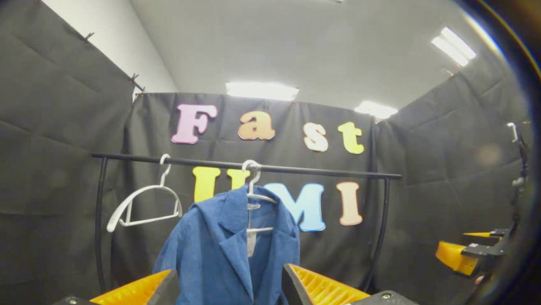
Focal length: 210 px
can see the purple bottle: no
